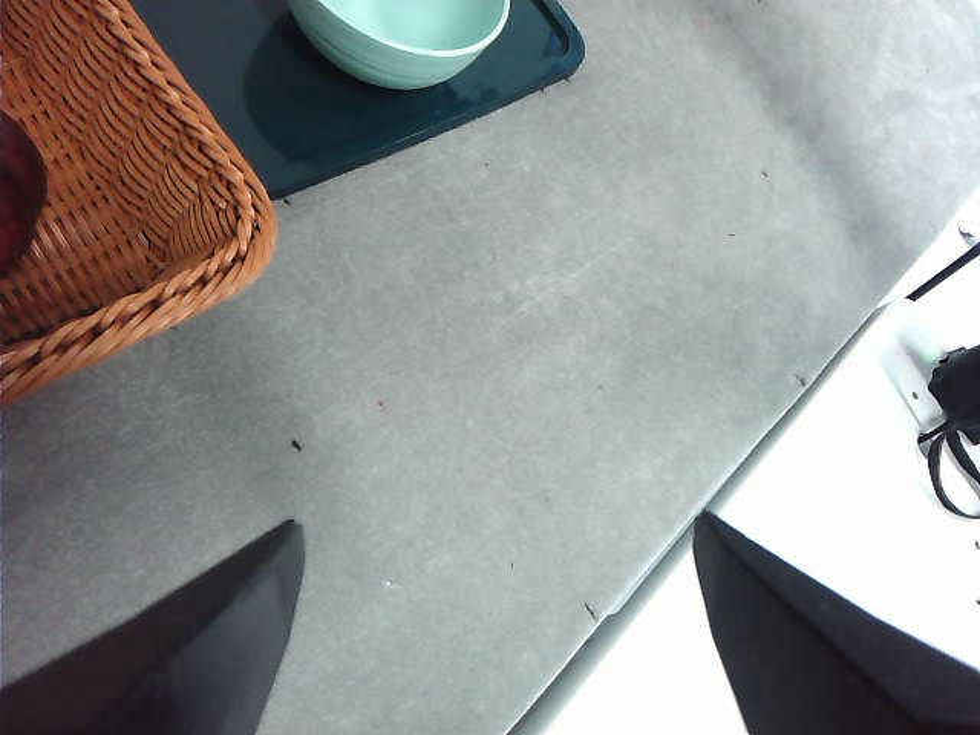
<question>From the gripper's fingertips, which is farther away: the wicker basket near 158,222 or the tray near 308,123?
(1) the wicker basket (2) the tray</question>
<answer>(2)</answer>
<question>Based on this camera view, which vertical direction (down or up) increases the gripper's clearance from the bowl near 395,45?
(1) down (2) up</question>
<answer>(1)</answer>
<question>In the picture, is the wicker basket near 158,222 further left or further right than the bowl near 395,45?
(1) right (2) left</question>
<answer>(2)</answer>
